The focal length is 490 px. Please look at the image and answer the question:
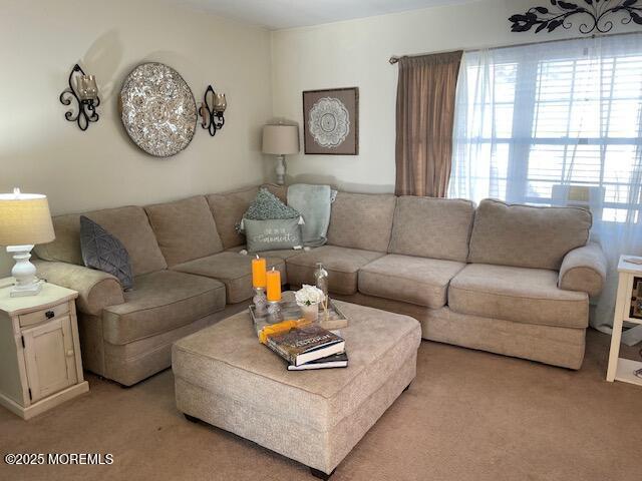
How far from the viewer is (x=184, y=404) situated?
2.28m

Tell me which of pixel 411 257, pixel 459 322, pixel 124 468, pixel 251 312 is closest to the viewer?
pixel 124 468

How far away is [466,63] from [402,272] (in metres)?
1.65

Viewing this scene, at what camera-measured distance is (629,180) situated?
3.16 metres

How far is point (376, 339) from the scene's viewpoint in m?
2.23

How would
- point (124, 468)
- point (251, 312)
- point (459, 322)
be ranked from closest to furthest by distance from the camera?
point (124, 468)
point (251, 312)
point (459, 322)

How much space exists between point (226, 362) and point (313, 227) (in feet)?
6.90

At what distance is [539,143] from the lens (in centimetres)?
342

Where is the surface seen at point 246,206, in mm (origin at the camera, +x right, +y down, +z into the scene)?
(-624, -281, 4059)

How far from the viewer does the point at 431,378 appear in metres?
2.72

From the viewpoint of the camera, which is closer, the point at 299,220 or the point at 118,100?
the point at 118,100

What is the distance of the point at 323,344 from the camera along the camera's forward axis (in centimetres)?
200

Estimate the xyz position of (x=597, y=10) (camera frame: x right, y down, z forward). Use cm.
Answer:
(176, -146, 309)

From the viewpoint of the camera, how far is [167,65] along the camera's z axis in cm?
360

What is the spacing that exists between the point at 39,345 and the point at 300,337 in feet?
4.41

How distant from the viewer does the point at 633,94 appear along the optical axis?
3.07 metres

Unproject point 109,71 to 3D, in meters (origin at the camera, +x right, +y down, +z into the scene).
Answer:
(-1.41, -1.13, 3.25)

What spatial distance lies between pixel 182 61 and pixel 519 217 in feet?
8.98

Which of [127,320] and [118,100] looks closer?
[127,320]

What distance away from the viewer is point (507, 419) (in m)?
2.33

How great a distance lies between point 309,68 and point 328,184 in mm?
1062

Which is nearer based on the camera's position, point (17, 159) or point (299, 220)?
point (17, 159)

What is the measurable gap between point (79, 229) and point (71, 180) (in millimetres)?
422
